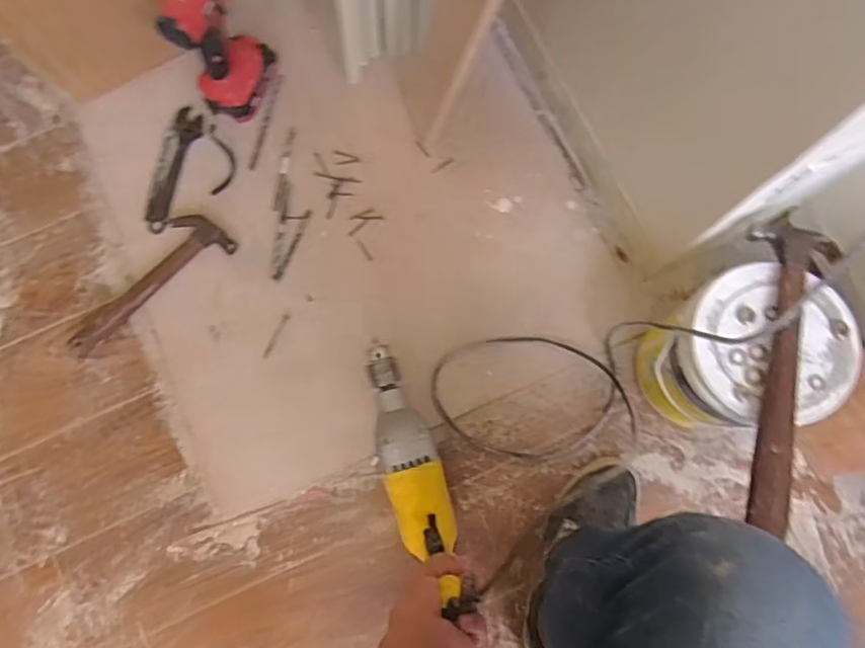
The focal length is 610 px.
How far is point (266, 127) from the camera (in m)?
0.920
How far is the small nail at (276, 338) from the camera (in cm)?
85.5
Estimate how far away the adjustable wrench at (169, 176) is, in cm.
91.1
